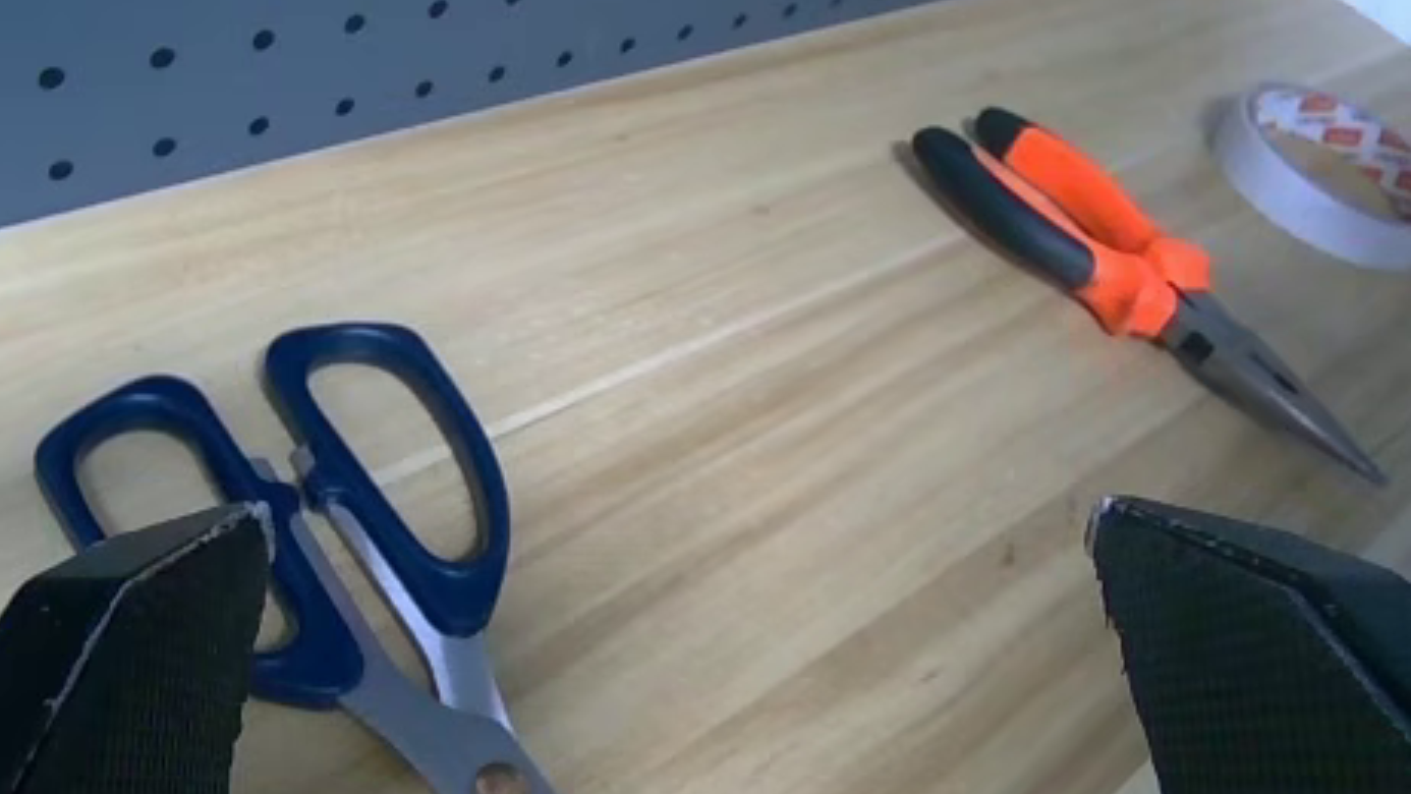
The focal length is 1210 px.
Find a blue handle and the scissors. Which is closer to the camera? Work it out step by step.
Blue handle: pixel (456, 593), depth ≈ 23.4 cm
Scissors: pixel (1024, 190), depth ≈ 35.3 cm
Depths: 23.4 < 35.3
Answer: blue handle
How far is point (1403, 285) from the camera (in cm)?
42.0
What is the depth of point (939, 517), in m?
0.293
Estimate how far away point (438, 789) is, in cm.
21.2
